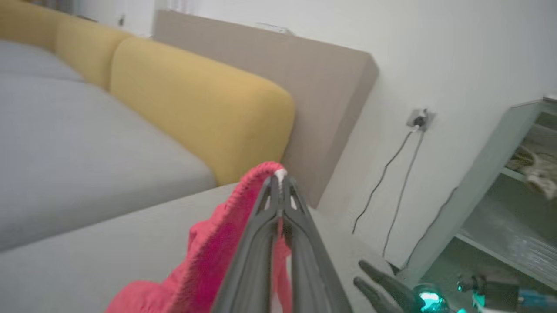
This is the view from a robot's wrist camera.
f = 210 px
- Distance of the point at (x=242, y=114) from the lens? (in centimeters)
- 73.2 centimeters
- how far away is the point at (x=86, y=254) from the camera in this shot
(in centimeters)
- 28.8 centimeters
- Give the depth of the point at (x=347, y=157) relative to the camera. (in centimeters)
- 116.1 centimeters
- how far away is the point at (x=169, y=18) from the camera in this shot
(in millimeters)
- 1379 millimeters
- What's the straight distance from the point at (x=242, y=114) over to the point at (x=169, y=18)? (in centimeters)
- 119.3 centimeters
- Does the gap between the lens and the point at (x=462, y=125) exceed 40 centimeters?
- yes
